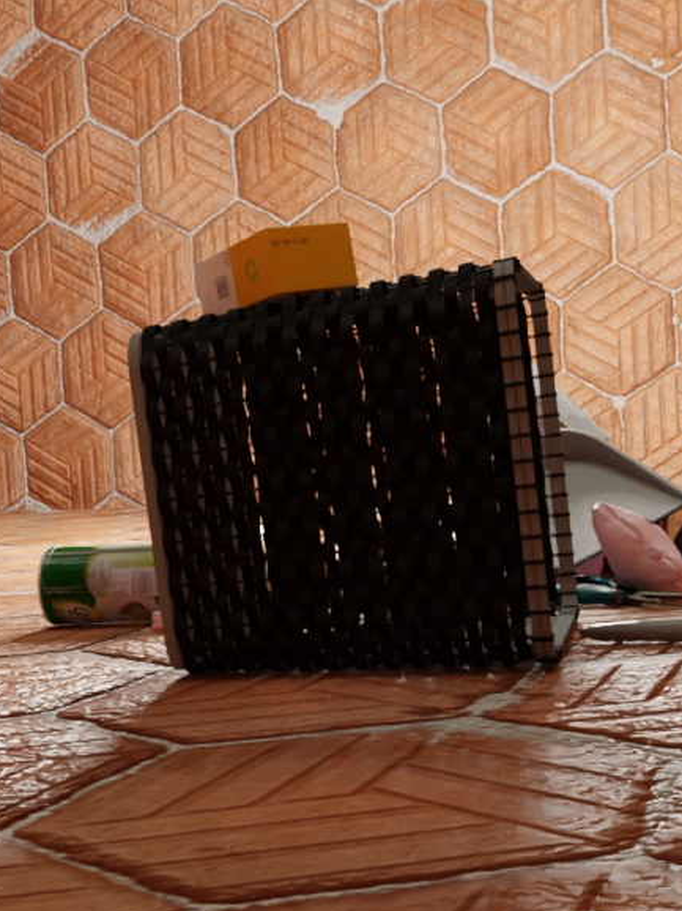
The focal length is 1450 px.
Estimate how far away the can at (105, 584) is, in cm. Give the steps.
Edges: (39, 586), (155, 583)
Physical size ≈ 9.8 cm
Size in pixels = √((155 − 39)² + (586 − 583)²) = 116 px
Distance from the camera = focal length × physical size / size in pixels = 1450 × 9.8 / 116 = 122.5 cm
